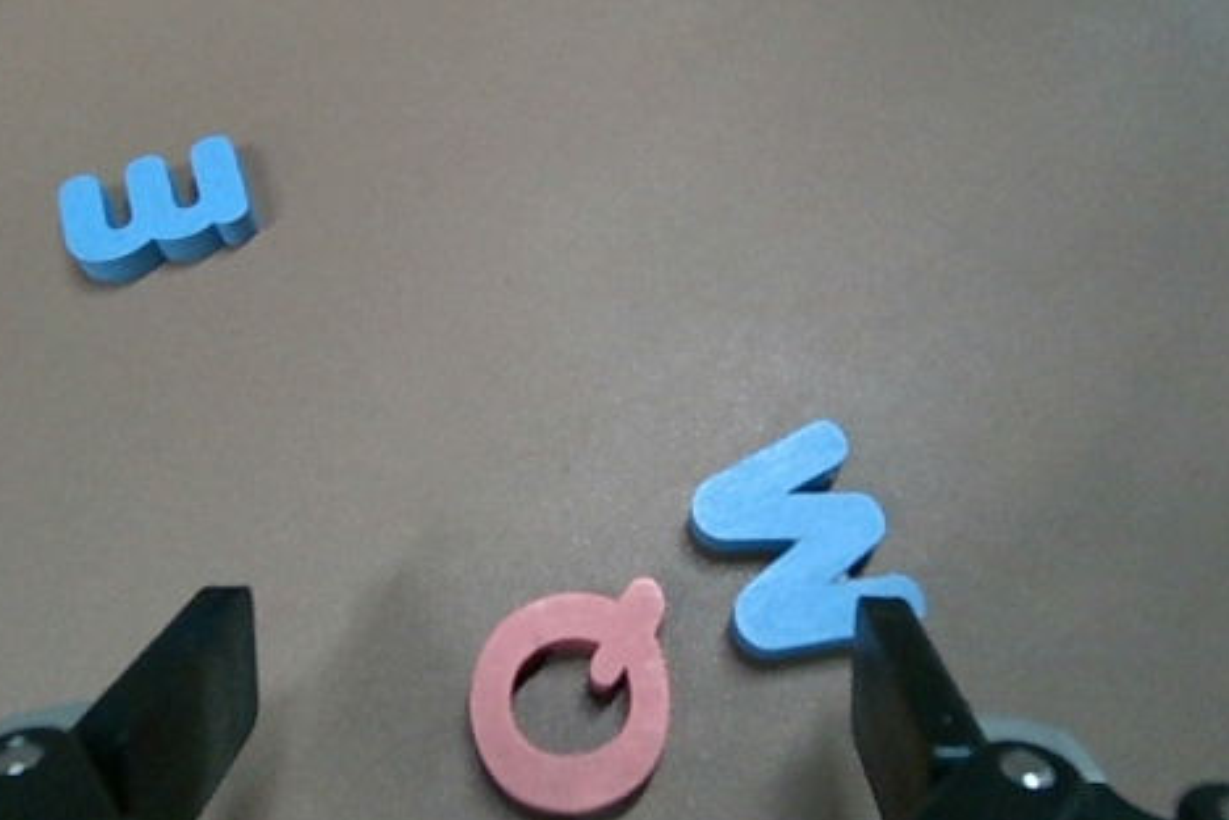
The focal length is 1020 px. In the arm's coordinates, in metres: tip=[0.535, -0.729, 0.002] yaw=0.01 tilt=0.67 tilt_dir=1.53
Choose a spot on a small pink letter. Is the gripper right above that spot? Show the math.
Small pink letter: at (607, 629)
Where the gripper would land: (556, 646)
Offset right in the image ≈ 0.009 m
Offset up in the image ≈ 0.002 m
Image right, in the arm's axes = (cos(yaw), sin(yaw)) = (cos(0.01), sin(0.01)) = (1.000, 0.010)
Image up, in the arm's axes = (-sin(yaw), cos(yaw)) = (-0.010, 1.000)
Move = offset right × image right + offset up × image up = 0.009 × (1.000, 0.010) + 0.002 × (-0.010, 1.000) = (0.009, 0.002) m
New position = tip + move = (0.535, -0.729) + (0.009, 0.002) = (0.544, -0.727) m
Length of the move = √(0.009² + 0.002²) = 0.009 m
Lined up (within 0.02 m)? 0.009 < 0.02, so yes
